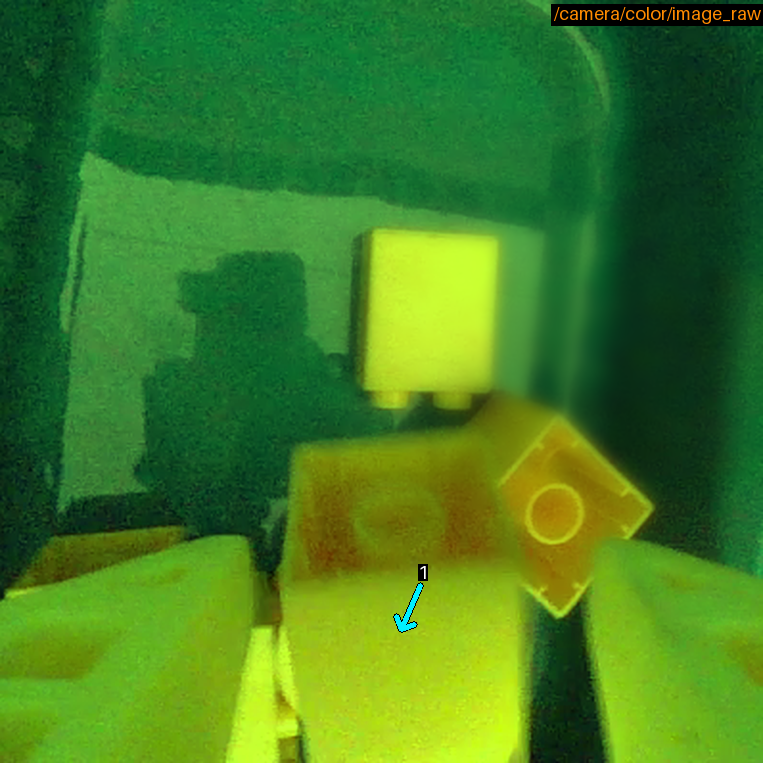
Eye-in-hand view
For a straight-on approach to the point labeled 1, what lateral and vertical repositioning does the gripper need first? Left by 3 millimetres / down by 15 millimetres
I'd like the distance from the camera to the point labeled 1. ~103 millimetres
